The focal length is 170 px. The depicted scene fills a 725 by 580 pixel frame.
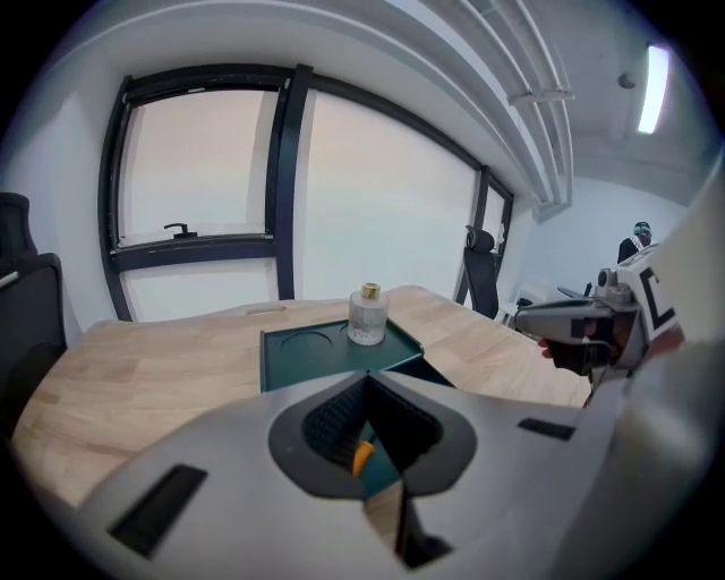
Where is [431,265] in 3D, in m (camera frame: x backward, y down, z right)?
(-1.345, -0.197, 0.560)

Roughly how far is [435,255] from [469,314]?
0.875 meters

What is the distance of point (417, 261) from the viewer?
4.088ft

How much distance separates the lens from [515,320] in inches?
6.13

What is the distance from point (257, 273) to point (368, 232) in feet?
2.066

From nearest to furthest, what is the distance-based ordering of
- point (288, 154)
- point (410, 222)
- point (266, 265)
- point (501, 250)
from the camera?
1. point (288, 154)
2. point (266, 265)
3. point (410, 222)
4. point (501, 250)

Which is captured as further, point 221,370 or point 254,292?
point 254,292

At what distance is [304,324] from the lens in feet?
1.390

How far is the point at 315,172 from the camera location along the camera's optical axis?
2.335ft

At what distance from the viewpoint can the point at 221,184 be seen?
0.527m

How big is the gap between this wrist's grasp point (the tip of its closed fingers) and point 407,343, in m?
0.186

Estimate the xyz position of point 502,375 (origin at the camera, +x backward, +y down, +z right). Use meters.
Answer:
(-0.287, 0.187, 0.302)

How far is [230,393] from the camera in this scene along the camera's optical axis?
0.206m

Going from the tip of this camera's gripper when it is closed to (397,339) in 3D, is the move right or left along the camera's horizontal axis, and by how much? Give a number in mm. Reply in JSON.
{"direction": "right", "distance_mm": 52}

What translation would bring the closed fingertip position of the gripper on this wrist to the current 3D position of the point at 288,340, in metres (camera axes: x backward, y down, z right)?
(-0.148, 0.029, -0.128)

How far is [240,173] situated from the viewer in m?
0.553

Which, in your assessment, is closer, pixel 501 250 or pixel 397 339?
pixel 397 339

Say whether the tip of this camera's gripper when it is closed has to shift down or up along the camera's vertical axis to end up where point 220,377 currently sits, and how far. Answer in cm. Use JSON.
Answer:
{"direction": "down", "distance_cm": 10.0}

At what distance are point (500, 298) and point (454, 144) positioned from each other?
205.3cm

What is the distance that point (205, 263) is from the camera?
1.915ft

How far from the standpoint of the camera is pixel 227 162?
1.648 ft

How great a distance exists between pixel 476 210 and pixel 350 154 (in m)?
1.306

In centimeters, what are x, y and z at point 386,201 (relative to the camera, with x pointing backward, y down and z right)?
(-94.9, -52.8, 14.3)

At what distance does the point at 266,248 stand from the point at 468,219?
1.678 metres

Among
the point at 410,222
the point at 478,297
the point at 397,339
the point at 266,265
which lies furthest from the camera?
the point at 410,222

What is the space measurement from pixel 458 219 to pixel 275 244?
4.749 ft

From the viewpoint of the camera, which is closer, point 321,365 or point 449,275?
point 321,365
